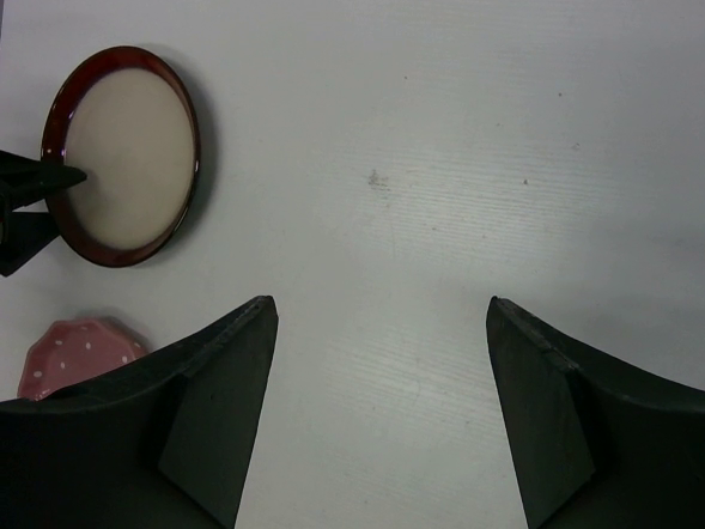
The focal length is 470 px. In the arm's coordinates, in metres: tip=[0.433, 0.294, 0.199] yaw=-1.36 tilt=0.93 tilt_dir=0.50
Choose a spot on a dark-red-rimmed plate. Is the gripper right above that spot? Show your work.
Dark-red-rimmed plate: pixel (121, 125)
Spot straight below the gripper: (484, 273)
Gap right in the image ≈ -0.341 m
Gap up in the image ≈ 0.140 m
Image right, in the arm's axes = (cos(yaw), sin(yaw)) = (cos(-1.36), sin(-1.36)) = (0.209, -0.978)
Image up, in the arm's axes = (-sin(yaw), cos(yaw)) = (0.978, 0.209)
Move = gap right × image right + gap up × image up = -0.341 × (0.209, -0.978) + 0.140 × (0.978, 0.209) = (0.066, 0.363) m
New position = tip + move = (0.433, 0.294) + (0.066, 0.363) = (0.499, 0.657) m
Distance to move = √(0.066² + 0.363²) = 0.369 m
Lined up (within 0.02 m)? 0.369 ≥ 0.02, so no
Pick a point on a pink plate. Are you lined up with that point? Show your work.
Pink plate: pixel (78, 350)
Spot straight below the gripper: (484, 273)
Gap right in the image ≈ -0.400 m
Gap up in the image ≈ -0.080 m
Image right, in the arm's axes = (cos(yaw), sin(yaw)) = (cos(-1.36), sin(-1.36)) = (0.209, -0.978)
Image up, in the arm's axes = (-sin(yaw), cos(yaw)) = (0.978, 0.209)
Move = gap right × image right + gap up × image up = -0.400 × (0.209, -0.978) + (-0.080) × (0.978, 0.209) = (-0.162, 0.374) m
New position = tip + move = (0.433, 0.294) + (-0.162, 0.374) = (0.271, 0.668) m
Distance to move = √((-0.162)² + 0.374²) = 0.408 m
Lined up (within 0.02 m)? 0.408 ≥ 0.02, so no
